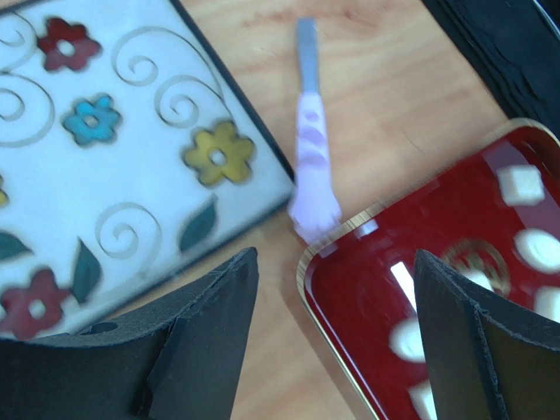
Prompt: How far forward of the tool tip is the flowered plate near column 123, row 165, along the tool axis (millimetres)? No need to be exact. Number only.
Response: 101

Prompt: Do you need to move left to be aligned with the flowered plate near column 123, row 165? Answer yes or no.
Response: yes

